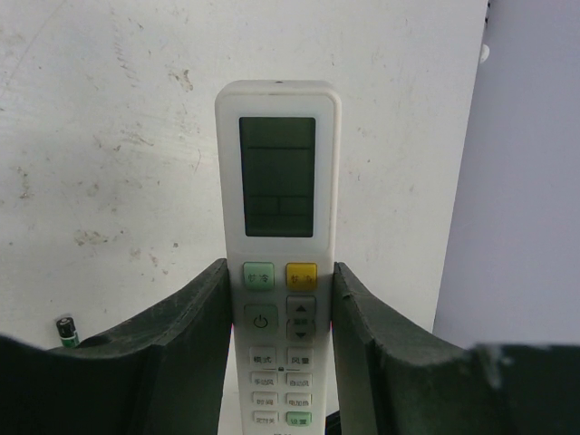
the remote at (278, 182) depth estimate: 4.5 in
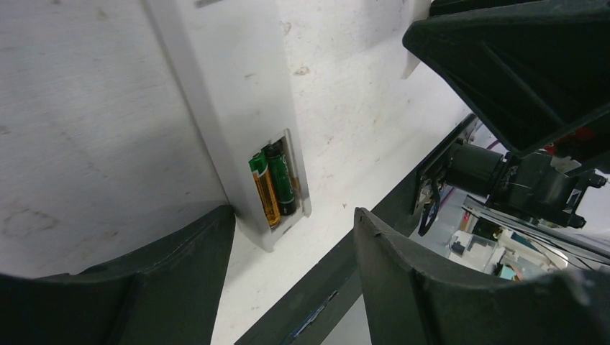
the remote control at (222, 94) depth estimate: 4.0 in
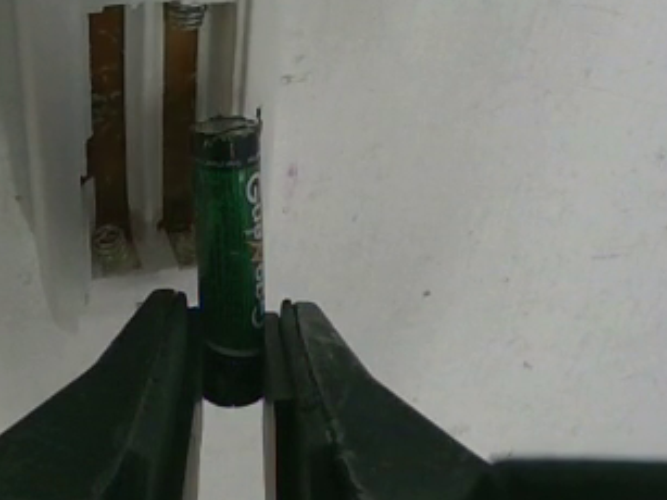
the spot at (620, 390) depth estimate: 10.6 in
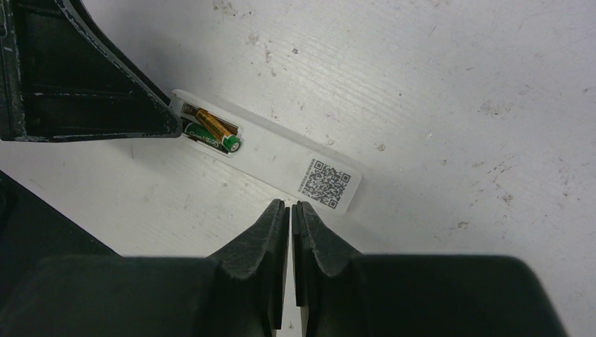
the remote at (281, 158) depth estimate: 9.1 in
